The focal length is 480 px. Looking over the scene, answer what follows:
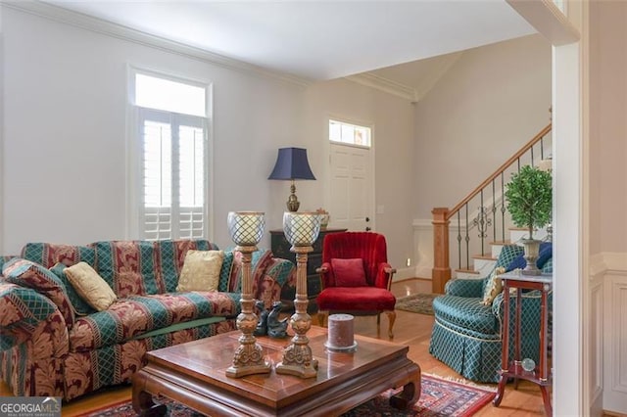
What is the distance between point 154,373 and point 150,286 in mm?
1578

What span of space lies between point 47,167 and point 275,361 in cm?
258

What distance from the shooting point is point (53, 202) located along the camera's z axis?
3.80m

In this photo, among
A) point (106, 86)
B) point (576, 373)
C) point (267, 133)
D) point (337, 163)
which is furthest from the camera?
point (337, 163)

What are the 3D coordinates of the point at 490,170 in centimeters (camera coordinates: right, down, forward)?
(266, -57, 723)

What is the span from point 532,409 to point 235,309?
220 centimetres

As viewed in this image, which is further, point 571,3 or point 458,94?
point 458,94

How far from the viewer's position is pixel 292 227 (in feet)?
6.95

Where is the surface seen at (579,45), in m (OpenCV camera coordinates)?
(1.32, -0.81, 2.39)

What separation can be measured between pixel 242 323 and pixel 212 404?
388mm

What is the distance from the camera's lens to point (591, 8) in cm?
266

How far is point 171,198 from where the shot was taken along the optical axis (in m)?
4.57

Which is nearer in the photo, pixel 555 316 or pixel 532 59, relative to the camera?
pixel 555 316

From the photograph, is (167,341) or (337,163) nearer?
(167,341)

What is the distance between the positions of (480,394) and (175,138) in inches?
133

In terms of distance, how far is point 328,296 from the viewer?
4.17 m

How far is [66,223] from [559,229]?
3549 millimetres

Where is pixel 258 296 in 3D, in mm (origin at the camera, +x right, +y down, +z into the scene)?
(-463, 734, 4023)

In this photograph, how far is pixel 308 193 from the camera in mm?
6027

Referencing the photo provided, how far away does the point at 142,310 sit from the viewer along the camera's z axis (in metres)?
3.30

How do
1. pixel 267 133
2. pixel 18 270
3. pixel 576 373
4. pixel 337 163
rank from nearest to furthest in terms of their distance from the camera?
pixel 576 373
pixel 18 270
pixel 267 133
pixel 337 163

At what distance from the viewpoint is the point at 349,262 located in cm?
463

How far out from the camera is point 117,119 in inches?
164
